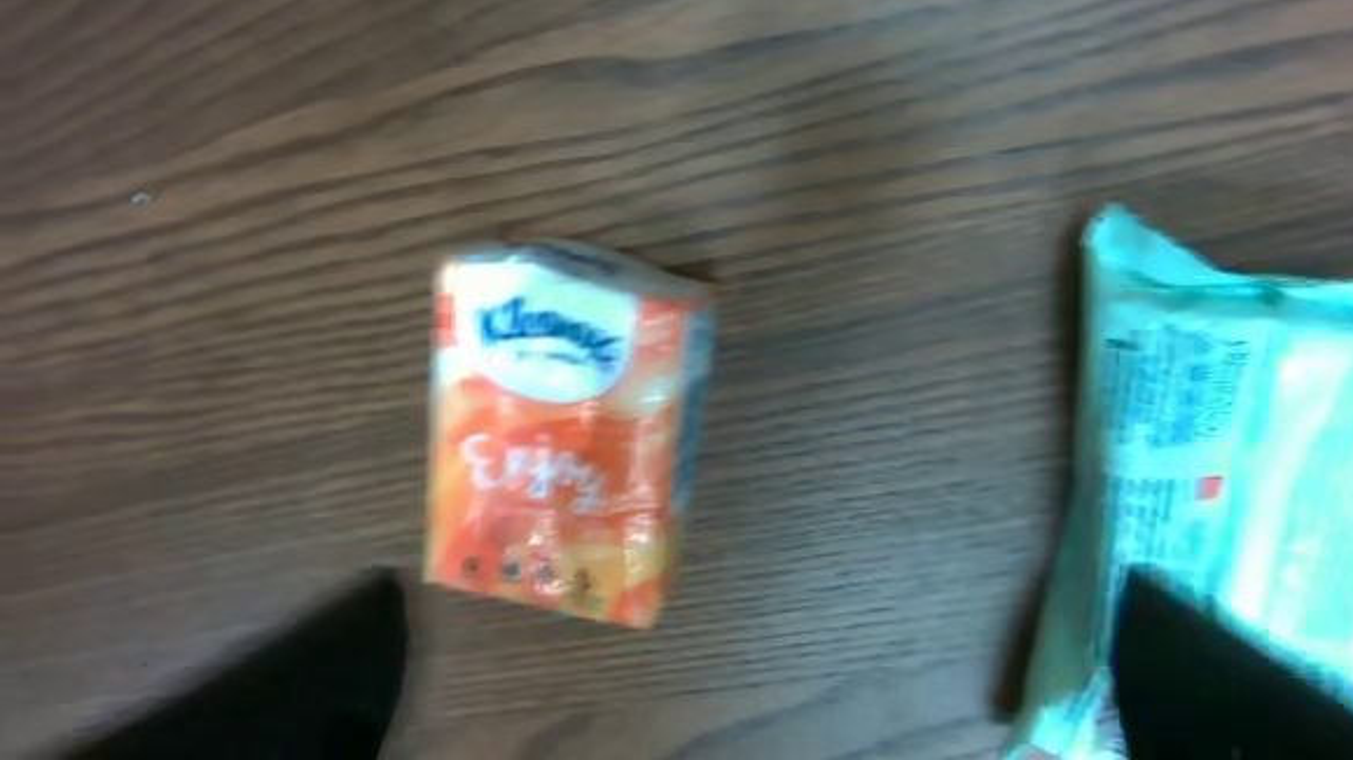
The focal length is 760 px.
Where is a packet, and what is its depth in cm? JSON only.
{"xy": [571, 328], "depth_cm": 14.7}
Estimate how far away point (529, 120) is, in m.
0.17
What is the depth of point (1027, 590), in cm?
17.7
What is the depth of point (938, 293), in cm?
16.2
